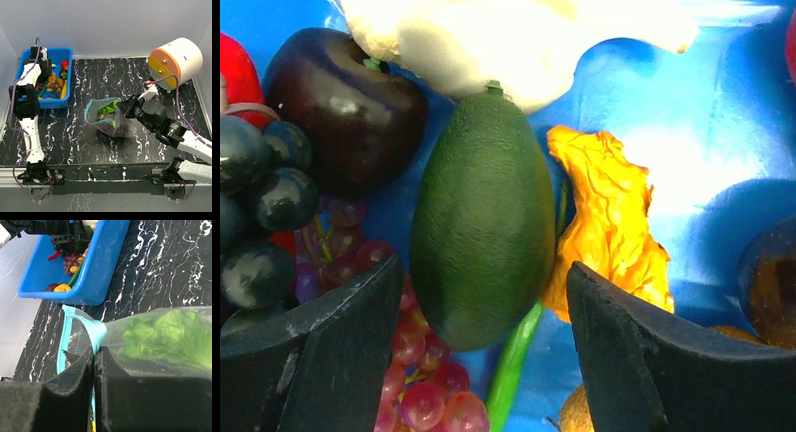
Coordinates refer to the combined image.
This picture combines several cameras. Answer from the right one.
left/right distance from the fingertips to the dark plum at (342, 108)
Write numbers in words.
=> Left: five centimetres
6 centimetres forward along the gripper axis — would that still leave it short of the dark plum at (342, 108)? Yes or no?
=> No
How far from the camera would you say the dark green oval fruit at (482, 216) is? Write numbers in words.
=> Twelve centimetres
